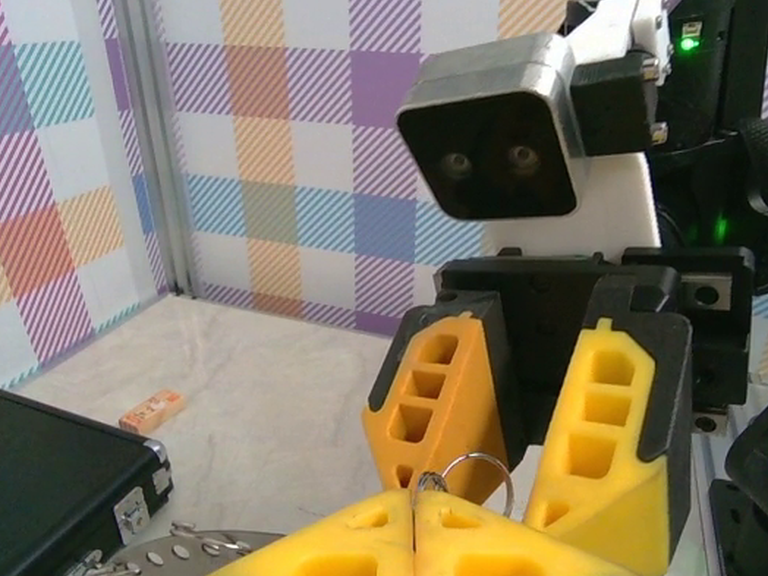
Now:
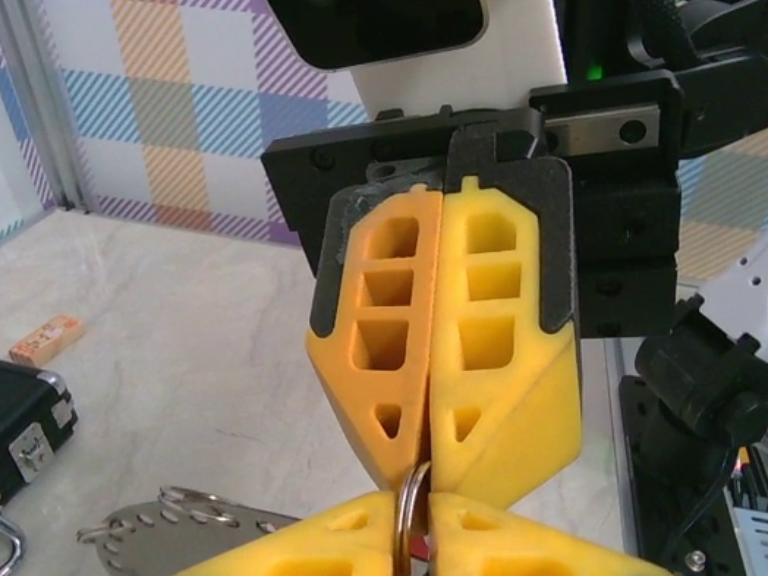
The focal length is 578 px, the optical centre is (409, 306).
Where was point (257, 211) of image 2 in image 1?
[345, 301]
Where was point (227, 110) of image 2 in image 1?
[325, 209]
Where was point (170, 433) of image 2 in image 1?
[255, 507]
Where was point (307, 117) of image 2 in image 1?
[396, 216]
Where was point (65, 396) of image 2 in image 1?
[165, 464]
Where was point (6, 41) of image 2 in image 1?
[146, 152]
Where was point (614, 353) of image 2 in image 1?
[703, 454]
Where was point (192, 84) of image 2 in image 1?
[296, 186]
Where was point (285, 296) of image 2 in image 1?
[368, 382]
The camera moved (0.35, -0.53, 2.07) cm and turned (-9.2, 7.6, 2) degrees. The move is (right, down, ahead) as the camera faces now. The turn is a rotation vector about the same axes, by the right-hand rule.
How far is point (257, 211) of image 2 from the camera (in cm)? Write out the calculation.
In image 1: (345, 301)
Lens distortion: small
Corrected for the turn = (345, 301) rotated by (9.2, -7.6, -2) degrees = (262, 210)
Parallax in x = 262 - 257 = 5 px, too small to triangulate
Estimated depth: about 79.8 cm
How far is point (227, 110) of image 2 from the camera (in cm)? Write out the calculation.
In image 1: (325, 209)
Lens distortion: small
Corrected for the turn = (325, 209) rotated by (9.2, -7.6, -2) degrees = (234, 110)
Parallax in x = 234 - 227 = 7 px, too small to triangulate
Estimated depth: about 72.2 cm
